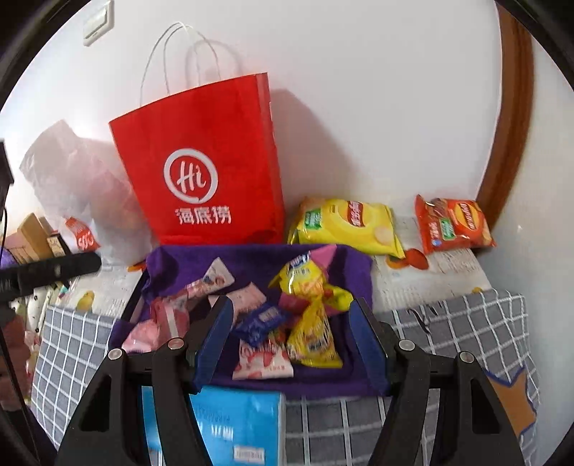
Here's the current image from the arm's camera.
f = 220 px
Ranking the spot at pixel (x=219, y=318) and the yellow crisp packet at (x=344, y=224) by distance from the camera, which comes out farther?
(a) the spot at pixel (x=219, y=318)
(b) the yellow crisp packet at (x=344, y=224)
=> (b)
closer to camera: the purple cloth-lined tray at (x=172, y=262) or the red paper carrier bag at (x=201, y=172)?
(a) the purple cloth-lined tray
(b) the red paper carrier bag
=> (b)
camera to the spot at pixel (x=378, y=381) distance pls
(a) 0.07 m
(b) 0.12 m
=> (a)
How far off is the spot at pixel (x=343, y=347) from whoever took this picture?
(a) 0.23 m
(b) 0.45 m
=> (a)
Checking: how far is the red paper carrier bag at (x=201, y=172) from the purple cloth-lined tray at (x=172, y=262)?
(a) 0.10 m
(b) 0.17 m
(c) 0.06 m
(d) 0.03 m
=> (b)
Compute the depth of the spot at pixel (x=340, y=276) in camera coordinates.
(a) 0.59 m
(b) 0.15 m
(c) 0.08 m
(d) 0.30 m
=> (d)
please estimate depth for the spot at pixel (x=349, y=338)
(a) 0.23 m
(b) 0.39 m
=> (a)
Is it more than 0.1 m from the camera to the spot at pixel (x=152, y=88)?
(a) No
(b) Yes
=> (b)
